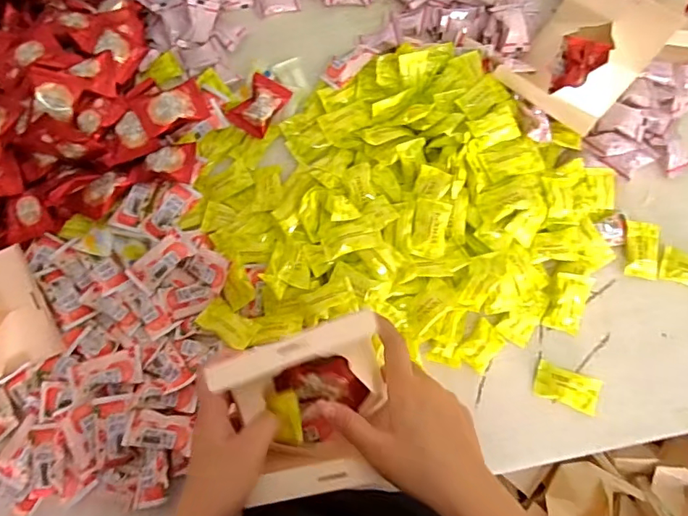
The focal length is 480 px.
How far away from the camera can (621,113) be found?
58.2 centimetres

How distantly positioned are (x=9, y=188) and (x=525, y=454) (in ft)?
2.103

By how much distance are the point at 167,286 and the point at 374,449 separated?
307 mm

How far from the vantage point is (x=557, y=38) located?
569 millimetres

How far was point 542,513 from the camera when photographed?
1040 millimetres

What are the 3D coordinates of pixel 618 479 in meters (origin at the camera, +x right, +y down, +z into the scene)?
(0.541, 0.429, 1.033)

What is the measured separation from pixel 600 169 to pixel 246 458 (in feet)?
1.634

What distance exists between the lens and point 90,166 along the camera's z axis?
0.554m

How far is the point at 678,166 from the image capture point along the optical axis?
0.586 meters

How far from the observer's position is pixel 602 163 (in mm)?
573

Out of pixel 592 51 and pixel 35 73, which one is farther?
pixel 592 51

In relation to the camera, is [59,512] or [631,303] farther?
[631,303]

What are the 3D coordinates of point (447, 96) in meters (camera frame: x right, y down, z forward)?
(0.125, -0.197, 0.563)

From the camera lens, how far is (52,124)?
18.75 inches

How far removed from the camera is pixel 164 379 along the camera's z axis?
50.1cm

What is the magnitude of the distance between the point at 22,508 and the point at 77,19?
52.4cm

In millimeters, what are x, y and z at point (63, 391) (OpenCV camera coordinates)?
(-297, 138, 510)

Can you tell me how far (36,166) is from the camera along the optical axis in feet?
1.732

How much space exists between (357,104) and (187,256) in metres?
0.275

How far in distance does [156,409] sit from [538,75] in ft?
1.905
